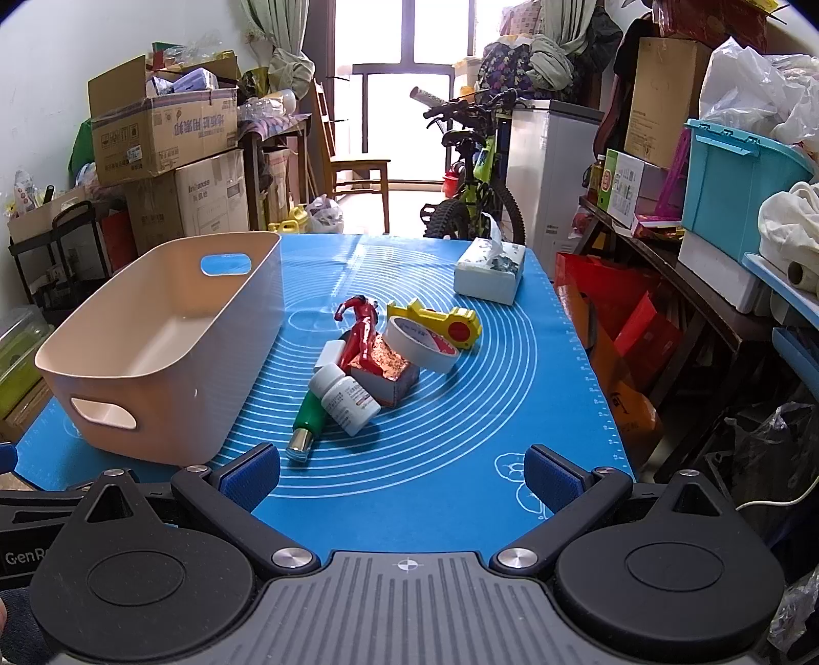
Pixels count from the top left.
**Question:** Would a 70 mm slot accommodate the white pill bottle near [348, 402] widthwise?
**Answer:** yep

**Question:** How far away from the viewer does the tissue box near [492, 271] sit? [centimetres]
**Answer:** 51.1 cm

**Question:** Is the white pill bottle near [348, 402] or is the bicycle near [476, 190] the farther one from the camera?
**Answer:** the bicycle

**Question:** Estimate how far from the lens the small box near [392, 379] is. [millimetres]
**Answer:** 343 mm

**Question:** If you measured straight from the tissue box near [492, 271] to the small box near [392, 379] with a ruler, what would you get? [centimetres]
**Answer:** 25.5 cm

